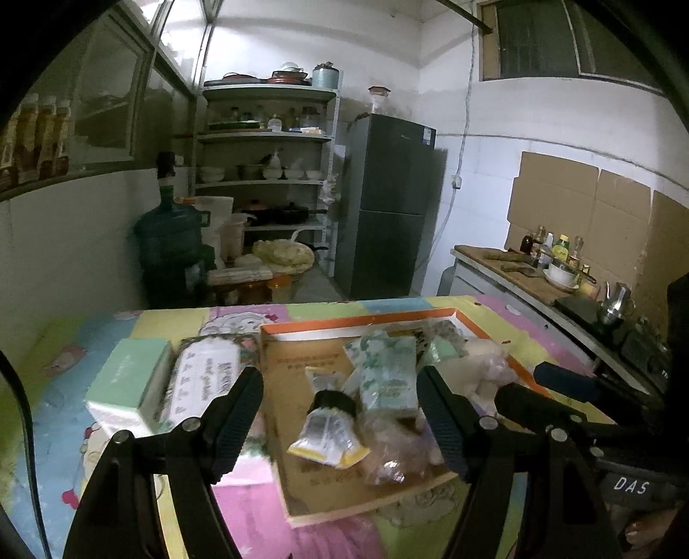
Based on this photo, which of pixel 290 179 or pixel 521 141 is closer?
pixel 521 141

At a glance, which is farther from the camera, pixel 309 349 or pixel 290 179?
pixel 290 179

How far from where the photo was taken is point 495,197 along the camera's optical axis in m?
1.425

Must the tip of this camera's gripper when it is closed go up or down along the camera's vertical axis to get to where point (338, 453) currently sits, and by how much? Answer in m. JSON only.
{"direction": "down", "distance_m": 0.079}

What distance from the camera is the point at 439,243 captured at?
204.1 cm

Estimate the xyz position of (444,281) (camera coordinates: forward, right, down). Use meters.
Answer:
(1.520, 0.618, -0.119)

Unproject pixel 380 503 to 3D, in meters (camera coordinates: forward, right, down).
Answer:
(0.141, 0.027, 0.140)

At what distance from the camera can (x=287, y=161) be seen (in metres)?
1.803

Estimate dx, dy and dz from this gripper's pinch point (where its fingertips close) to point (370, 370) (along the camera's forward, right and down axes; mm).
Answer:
(97, 25, 27)

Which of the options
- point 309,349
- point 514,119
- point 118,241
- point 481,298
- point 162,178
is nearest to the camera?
point 309,349

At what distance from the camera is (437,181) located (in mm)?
1927

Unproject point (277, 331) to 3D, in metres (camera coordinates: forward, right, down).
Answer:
(0.311, -0.078, 0.037)

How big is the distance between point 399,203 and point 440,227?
42.3 centimetres

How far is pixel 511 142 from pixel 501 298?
1100mm

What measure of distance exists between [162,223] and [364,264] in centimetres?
149.9

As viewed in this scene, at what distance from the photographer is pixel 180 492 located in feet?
0.144

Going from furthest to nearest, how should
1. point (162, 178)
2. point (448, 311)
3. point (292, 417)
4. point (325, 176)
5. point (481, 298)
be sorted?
point (325, 176), point (162, 178), point (481, 298), point (448, 311), point (292, 417)

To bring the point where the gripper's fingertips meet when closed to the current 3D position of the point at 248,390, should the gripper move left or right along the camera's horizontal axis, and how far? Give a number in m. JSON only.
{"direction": "left", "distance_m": 0.037}

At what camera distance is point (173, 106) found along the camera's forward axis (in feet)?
3.484

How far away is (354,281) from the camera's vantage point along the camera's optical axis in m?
2.039

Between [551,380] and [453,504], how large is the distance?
12.5 cm

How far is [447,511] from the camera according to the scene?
0.482 ft

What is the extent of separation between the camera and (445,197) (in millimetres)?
1885

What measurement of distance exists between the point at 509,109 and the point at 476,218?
845 millimetres

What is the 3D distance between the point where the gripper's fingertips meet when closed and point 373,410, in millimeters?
102

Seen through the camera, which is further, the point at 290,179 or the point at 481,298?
the point at 290,179

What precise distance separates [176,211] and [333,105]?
4.766 feet
